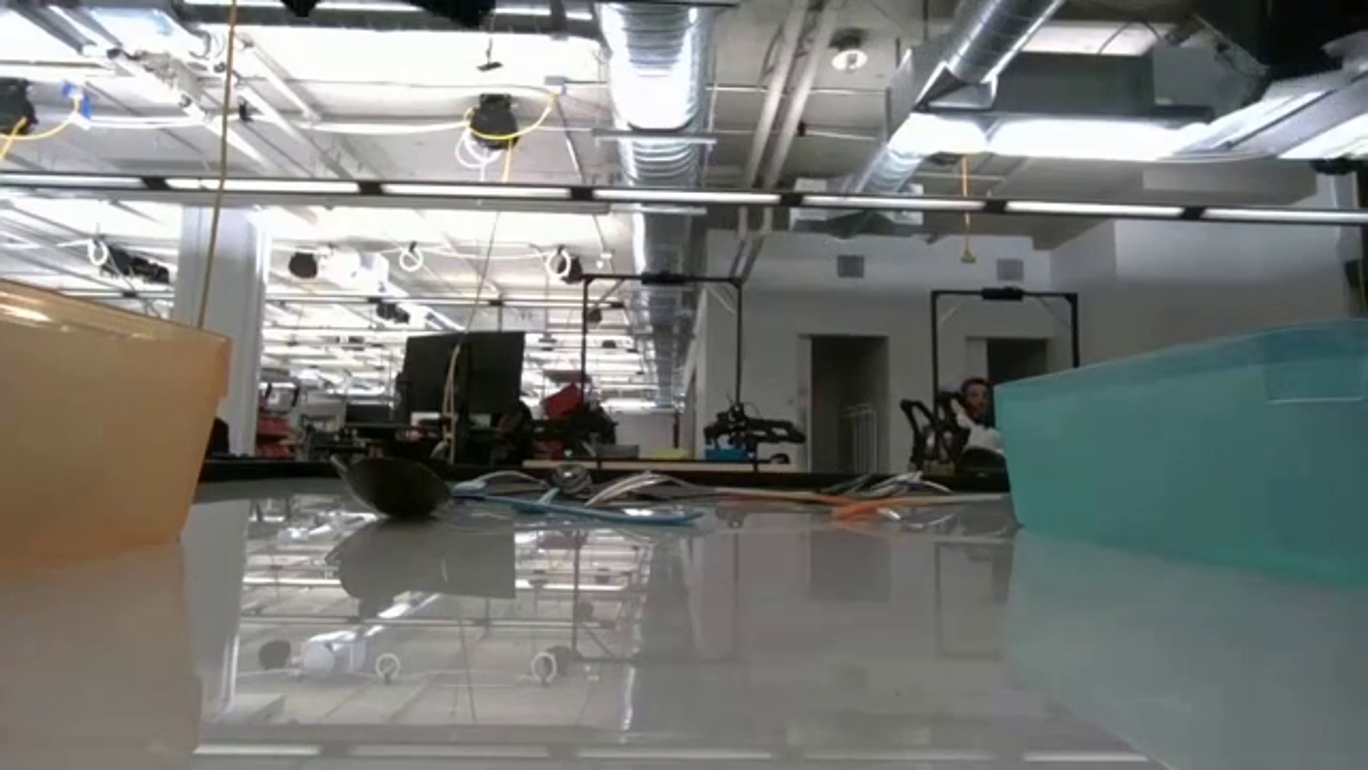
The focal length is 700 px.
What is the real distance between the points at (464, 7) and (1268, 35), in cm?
39.0
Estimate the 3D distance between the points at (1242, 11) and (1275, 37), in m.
0.011
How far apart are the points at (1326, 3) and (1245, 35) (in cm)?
1.7
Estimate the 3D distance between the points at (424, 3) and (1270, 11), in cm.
39.7
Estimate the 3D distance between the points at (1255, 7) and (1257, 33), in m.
0.006
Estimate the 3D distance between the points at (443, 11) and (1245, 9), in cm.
38.7
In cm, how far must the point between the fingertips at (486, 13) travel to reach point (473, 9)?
0.9
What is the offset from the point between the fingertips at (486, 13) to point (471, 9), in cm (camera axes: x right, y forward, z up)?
-0.9, 0.1, 0.3
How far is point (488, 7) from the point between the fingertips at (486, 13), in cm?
1.2
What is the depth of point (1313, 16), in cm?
18.1
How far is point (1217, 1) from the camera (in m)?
0.192
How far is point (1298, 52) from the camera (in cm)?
18.5
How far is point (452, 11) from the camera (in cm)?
41.0
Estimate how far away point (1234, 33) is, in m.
0.191
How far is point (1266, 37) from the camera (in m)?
0.181
